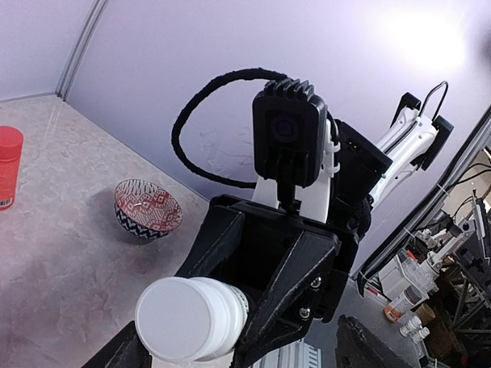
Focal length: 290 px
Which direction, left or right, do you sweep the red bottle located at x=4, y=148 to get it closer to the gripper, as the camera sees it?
right

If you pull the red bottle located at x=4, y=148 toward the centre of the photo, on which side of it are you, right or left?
right

